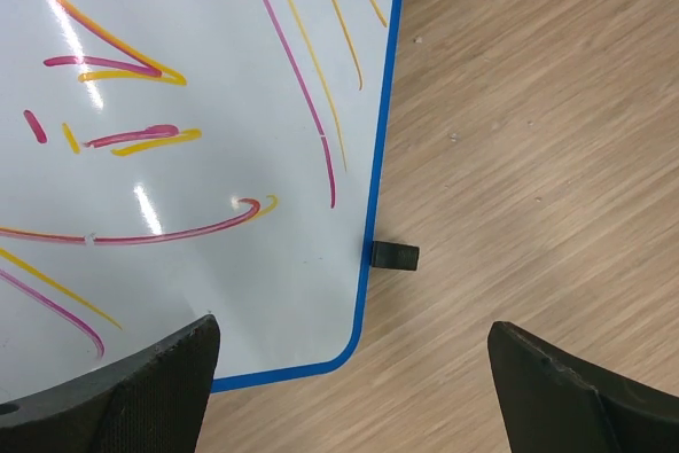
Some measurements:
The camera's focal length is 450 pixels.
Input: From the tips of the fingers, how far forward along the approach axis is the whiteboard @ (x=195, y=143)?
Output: About 2.4 inches.
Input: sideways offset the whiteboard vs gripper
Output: Left: 2.3 inches.
